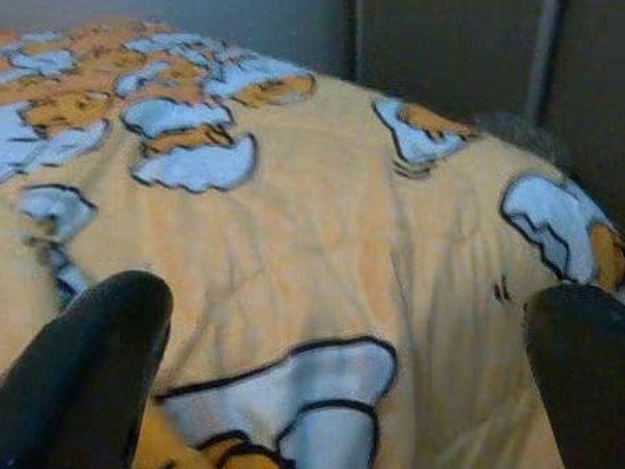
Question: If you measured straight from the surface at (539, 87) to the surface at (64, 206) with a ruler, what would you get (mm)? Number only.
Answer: 1109

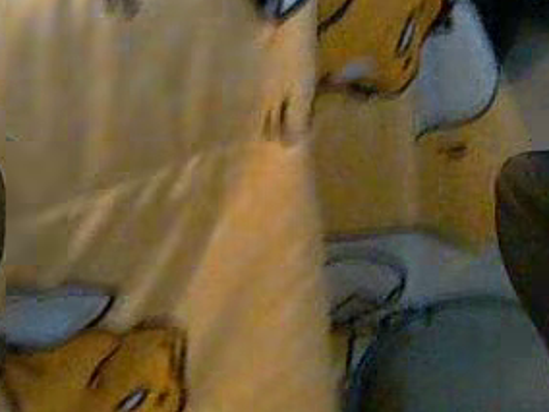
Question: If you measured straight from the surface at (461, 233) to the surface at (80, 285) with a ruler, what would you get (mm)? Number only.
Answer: 298

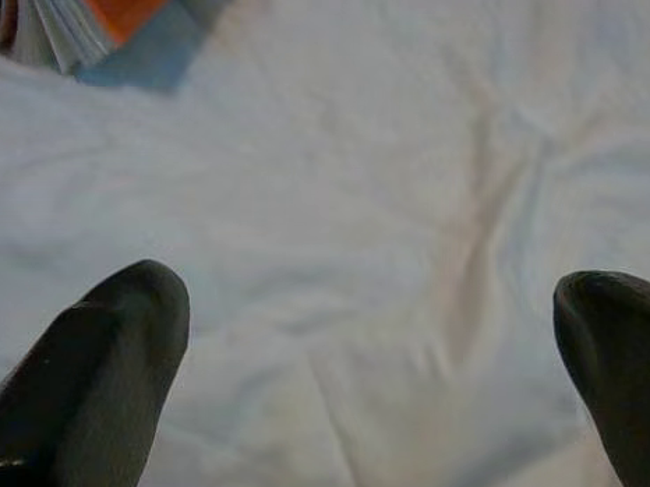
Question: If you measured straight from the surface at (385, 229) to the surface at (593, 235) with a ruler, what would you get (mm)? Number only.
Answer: 128

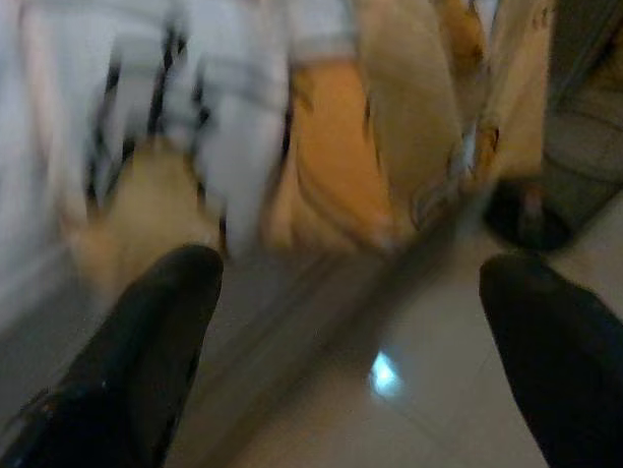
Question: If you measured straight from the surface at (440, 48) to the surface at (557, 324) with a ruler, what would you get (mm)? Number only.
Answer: 333

